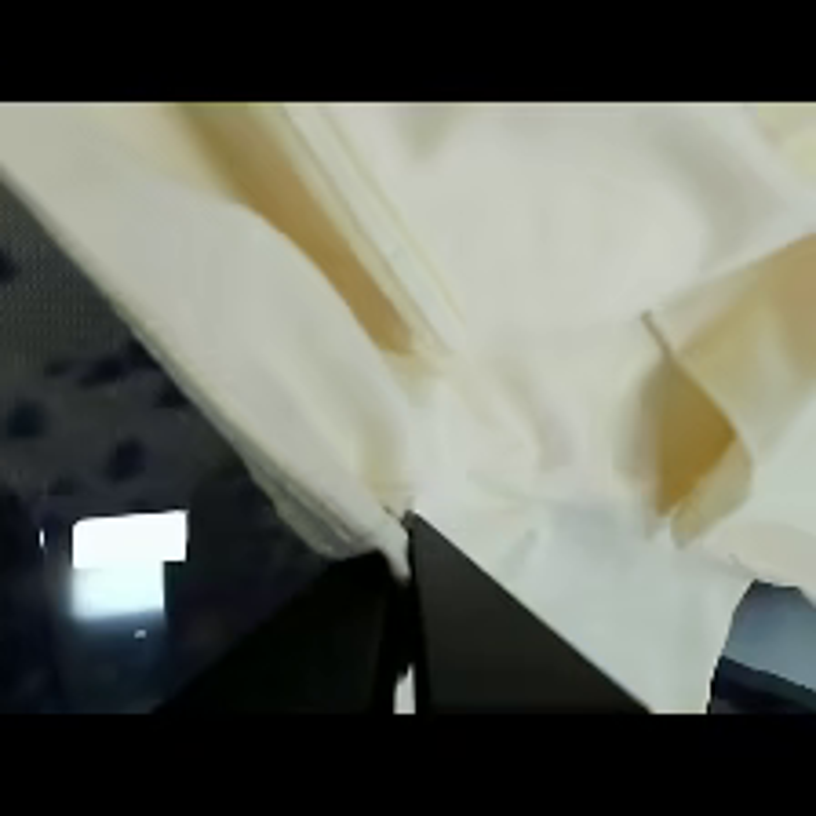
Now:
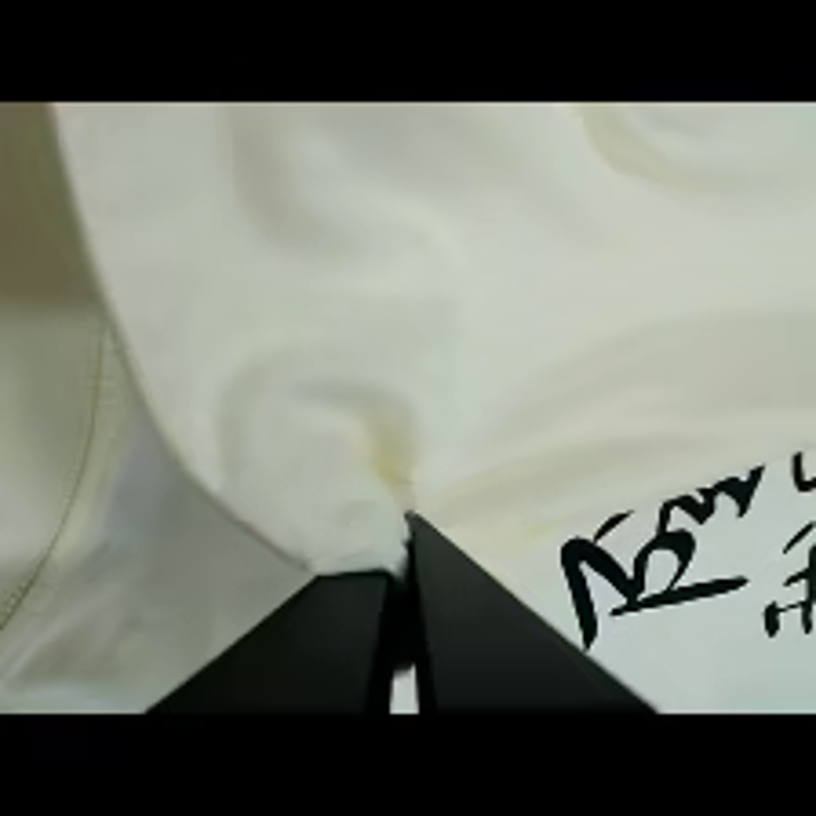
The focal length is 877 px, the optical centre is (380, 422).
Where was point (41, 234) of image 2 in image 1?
out of view
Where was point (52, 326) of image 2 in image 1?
out of view
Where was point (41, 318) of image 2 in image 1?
out of view
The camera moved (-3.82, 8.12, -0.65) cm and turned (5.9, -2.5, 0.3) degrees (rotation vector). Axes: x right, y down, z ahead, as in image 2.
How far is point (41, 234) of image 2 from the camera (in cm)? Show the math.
Match in image 1: out of view, so can't triangulate
Depth ~ 16.7 cm
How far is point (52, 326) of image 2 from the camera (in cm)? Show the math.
Match in image 1: out of view, so can't triangulate
Depth ~ 17.4 cm
